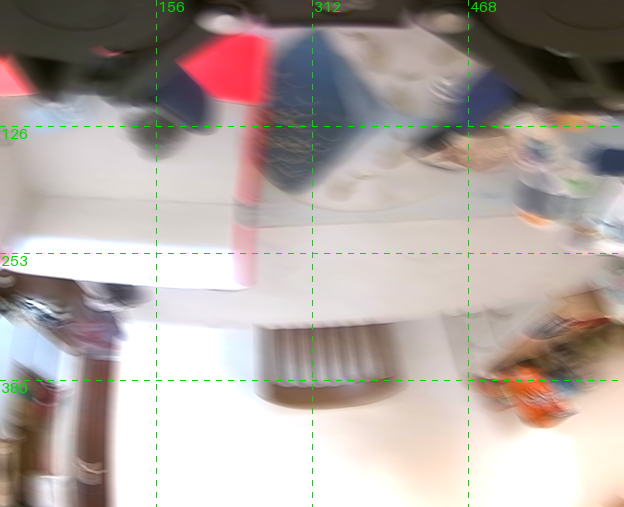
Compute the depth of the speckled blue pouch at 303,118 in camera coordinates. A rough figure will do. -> 14 inches.
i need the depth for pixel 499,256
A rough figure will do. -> 23 inches.
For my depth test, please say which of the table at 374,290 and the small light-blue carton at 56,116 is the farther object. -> The table.
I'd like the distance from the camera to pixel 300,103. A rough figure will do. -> 13 inches.
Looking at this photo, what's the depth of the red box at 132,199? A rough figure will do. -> 16 inches.
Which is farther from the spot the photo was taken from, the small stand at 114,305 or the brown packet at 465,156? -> The small stand.
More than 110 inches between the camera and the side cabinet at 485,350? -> No.
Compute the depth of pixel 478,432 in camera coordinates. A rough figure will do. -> 46 inches.
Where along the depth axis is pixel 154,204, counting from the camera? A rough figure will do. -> 16 inches.
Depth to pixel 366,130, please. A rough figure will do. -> 14 inches.
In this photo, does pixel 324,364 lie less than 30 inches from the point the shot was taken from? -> No.
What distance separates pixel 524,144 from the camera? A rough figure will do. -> 13 inches.
